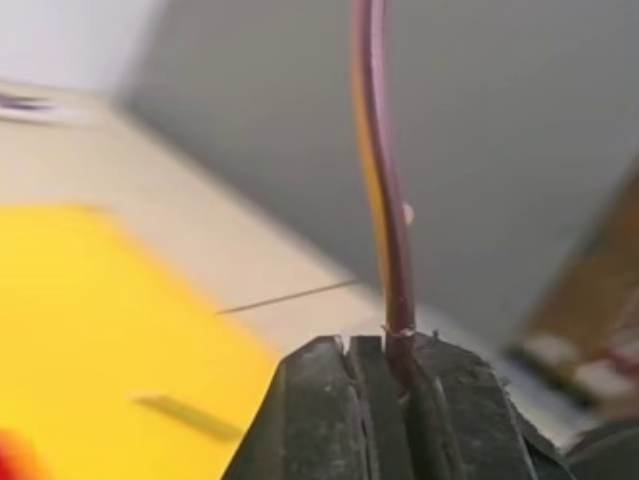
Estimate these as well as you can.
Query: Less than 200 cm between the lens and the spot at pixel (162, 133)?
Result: yes
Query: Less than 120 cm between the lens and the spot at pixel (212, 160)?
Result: yes
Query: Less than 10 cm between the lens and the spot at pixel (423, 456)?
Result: yes
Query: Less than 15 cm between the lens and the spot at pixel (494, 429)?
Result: yes
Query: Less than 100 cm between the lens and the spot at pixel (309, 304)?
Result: yes
